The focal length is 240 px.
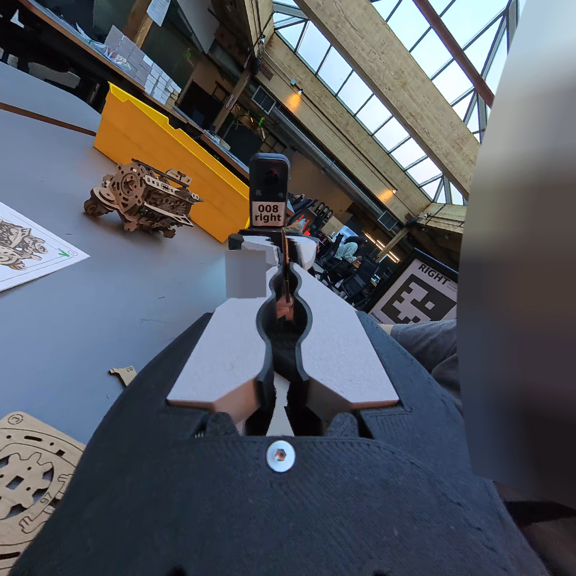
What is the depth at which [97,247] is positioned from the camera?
0.774ft

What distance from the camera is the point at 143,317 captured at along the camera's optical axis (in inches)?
8.22

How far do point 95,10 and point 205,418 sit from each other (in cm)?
631.6

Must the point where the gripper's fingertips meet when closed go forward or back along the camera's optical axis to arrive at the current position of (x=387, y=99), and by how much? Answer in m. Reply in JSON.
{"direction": "forward", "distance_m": 3.384}

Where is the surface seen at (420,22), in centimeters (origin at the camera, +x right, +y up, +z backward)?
(213.4, 428.0, -389.4)

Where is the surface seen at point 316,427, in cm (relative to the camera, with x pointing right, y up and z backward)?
(2.6, -12.7, -22.0)

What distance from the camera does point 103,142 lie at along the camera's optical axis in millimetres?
409

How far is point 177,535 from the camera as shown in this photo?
0.041 meters

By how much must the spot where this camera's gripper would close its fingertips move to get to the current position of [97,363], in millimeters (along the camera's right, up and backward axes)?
(-122, -63, -3)

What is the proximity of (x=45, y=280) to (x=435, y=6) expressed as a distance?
623.3cm

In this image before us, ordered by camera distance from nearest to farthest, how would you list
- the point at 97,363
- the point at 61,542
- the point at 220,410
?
1. the point at 61,542
2. the point at 220,410
3. the point at 97,363

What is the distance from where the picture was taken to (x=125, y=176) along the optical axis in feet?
0.872

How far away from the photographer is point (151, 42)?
4.637 m

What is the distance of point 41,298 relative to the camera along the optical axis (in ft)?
0.534

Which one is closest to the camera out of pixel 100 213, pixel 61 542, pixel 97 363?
pixel 61 542

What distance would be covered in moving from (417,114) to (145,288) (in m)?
4.700

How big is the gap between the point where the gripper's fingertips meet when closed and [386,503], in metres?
0.123

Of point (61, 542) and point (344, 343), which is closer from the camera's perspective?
point (61, 542)

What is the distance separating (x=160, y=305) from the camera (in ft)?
0.770

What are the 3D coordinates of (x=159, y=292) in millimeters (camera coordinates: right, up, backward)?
(-132, -4, -250)

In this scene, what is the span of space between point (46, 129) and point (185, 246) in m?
0.253

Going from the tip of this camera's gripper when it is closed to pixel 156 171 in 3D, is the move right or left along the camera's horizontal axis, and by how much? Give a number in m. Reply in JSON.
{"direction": "left", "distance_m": 0.151}

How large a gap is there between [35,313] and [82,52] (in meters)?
2.625

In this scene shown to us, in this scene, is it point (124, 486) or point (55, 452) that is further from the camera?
point (55, 452)

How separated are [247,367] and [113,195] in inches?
11.55

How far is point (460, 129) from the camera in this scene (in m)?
3.647
